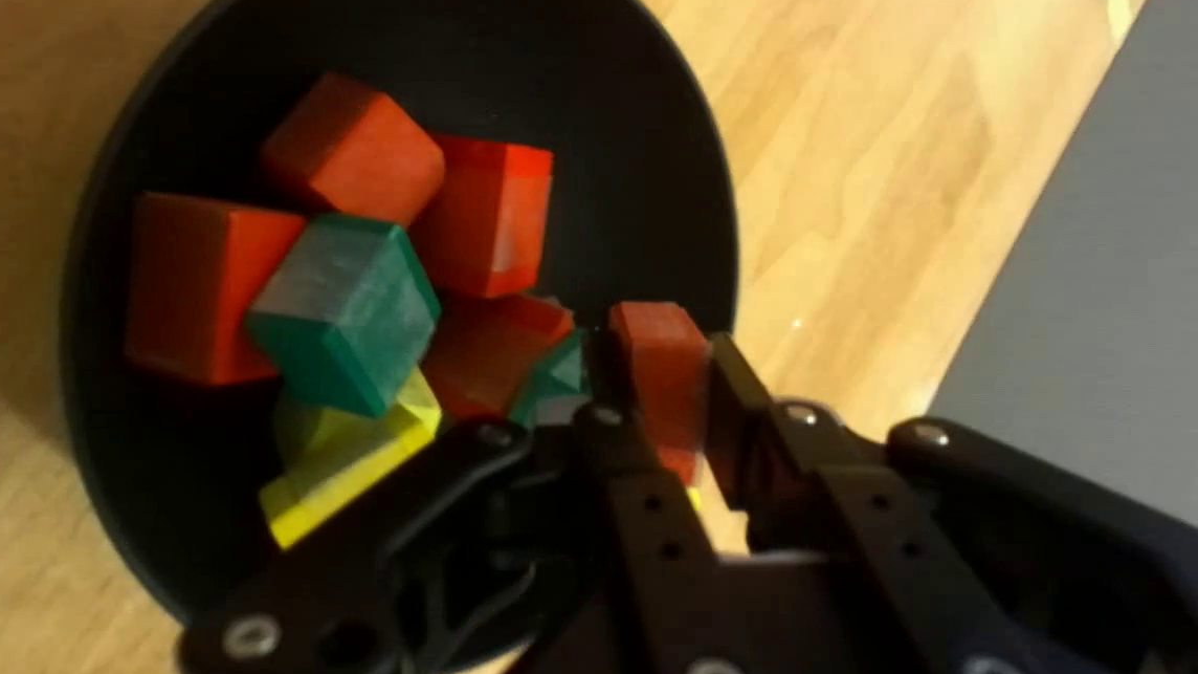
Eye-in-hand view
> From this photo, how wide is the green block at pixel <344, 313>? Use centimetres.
3.7 cm.
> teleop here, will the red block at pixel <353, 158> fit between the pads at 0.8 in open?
No.
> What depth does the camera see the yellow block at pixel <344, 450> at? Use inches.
7.1 in.
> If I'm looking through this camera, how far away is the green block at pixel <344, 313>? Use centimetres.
15.8 cm.
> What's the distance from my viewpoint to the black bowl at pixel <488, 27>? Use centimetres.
20.1 cm.
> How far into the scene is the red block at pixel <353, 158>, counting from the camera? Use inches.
7.0 in.
